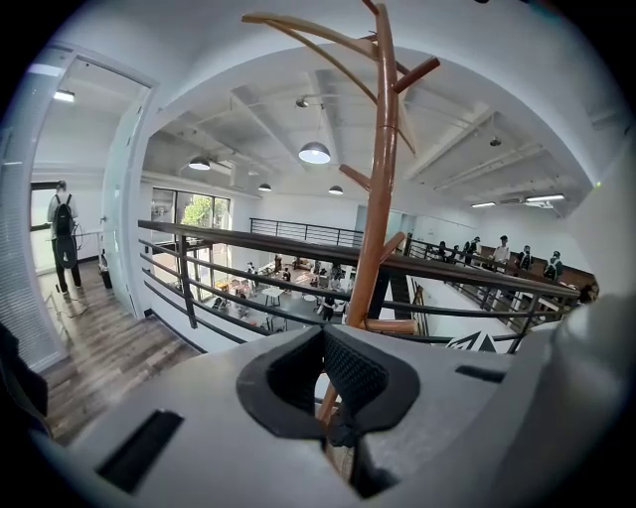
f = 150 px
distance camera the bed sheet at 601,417 bed sheet not visible
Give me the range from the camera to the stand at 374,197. about 0.19 m
